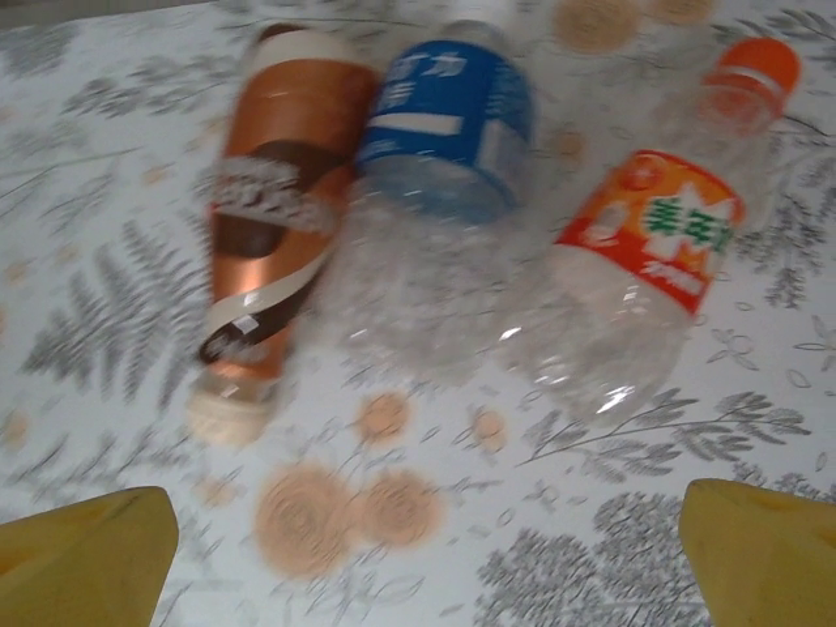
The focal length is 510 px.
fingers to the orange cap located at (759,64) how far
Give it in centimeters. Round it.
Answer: It measures 20 cm.
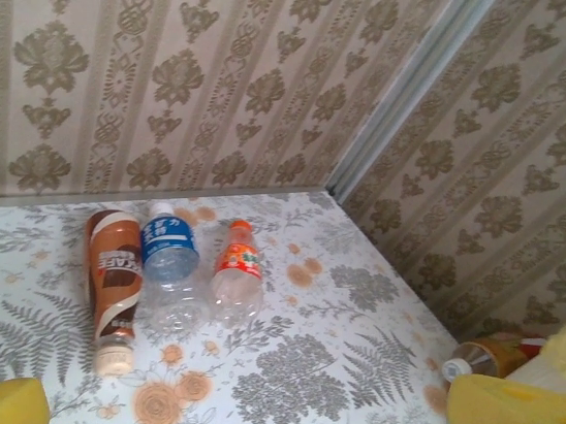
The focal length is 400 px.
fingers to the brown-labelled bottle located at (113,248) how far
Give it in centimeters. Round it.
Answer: It measures 32 cm.
